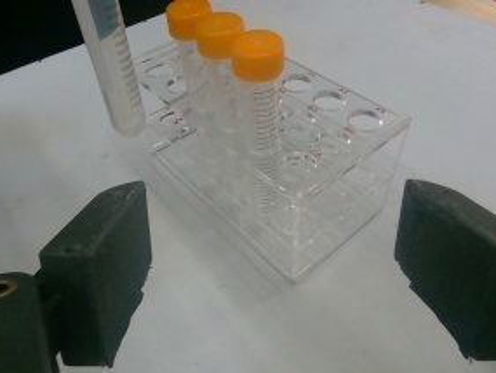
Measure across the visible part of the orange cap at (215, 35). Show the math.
Actual size ≈ 1.7 cm
Endpoints: (197, 35), (237, 35)
Size in the image = 237 − 197 = 40 px
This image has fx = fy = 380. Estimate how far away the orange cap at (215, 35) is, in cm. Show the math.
Distance = focal length × actual size ÷ size in the image = 380 × 1.7 ÷ 40 = 16.1 cm
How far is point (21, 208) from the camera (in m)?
0.263
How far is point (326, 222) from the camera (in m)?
0.209
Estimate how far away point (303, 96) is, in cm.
20.8
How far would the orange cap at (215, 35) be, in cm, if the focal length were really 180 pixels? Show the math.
Distance = focal length × actual size ÷ size in the image = 180 × 1.7 ÷ 40 = 7.7 cm
